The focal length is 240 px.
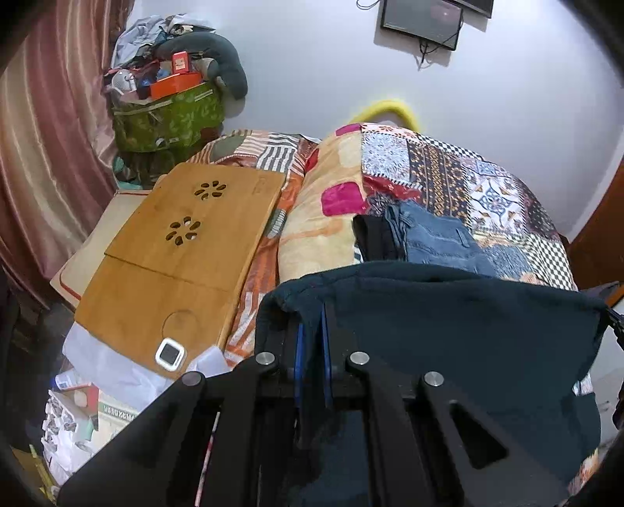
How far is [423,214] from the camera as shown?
0.434 m

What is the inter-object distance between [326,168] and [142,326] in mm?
529

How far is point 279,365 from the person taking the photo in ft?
0.238

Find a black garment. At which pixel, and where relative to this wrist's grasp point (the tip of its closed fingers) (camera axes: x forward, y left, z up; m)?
[374, 238], offset (0.286, -0.109, 0.059)

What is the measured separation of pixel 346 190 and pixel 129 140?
1.310 metres

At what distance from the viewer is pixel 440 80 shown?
90.8 cm

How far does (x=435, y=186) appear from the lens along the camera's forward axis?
53.0 cm

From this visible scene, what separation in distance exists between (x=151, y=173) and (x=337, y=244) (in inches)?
57.35

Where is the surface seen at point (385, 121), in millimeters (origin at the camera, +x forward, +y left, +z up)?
(1176, -413, 745)

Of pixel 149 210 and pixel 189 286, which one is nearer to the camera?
pixel 189 286

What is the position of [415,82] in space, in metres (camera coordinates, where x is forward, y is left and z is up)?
(0.960, -0.550, 0.909)

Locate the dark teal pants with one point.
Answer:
(448, 332)

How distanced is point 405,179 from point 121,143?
1468 millimetres

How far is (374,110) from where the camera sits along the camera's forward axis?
3.749ft

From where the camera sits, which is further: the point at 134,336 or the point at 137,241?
the point at 137,241

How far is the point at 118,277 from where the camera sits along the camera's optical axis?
0.341m

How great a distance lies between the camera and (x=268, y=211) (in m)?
0.490

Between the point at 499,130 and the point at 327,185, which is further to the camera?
the point at 499,130

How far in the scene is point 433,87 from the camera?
95.4 cm
